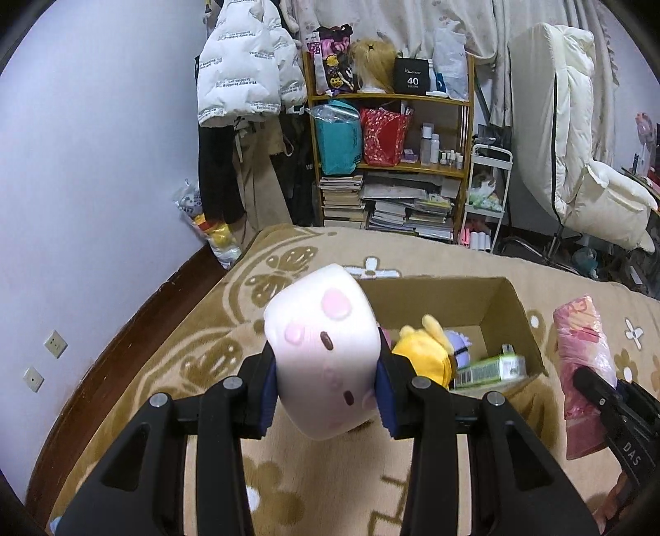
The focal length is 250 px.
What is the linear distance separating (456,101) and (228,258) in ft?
4.191

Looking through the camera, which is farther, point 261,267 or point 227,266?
point 227,266

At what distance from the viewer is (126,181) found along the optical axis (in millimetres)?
760

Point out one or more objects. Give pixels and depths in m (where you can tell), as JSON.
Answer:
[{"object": "pale pink roll-shaped plush", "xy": [324, 351], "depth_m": 0.095}, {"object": "green carton", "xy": [491, 367], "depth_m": 0.204}, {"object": "white padded chair", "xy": [578, 165]}, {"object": "yellow plush", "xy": [425, 355], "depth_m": 0.244}, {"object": "cluttered wooden shelf", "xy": [392, 165], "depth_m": 1.022}, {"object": "white cart", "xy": [487, 198], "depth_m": 0.951}]

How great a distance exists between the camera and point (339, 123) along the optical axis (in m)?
0.894

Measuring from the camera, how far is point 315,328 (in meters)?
0.098

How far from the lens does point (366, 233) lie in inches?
23.89

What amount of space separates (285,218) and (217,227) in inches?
13.09

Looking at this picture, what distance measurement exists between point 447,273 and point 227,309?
435 mm

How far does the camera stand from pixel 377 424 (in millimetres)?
269

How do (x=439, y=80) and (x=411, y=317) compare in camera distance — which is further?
(x=439, y=80)

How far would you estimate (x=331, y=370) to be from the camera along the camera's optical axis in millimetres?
94

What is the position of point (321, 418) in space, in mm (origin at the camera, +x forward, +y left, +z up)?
(98, 2, -65)

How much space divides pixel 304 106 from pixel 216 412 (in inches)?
42.82

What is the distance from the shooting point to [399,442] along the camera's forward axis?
9.71 inches

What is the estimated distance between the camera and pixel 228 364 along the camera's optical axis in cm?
34.6

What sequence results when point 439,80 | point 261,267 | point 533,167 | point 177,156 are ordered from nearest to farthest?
point 261,267 < point 533,167 < point 439,80 < point 177,156

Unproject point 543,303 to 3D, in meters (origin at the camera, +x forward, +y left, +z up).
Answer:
(0.369, -0.437, -0.069)
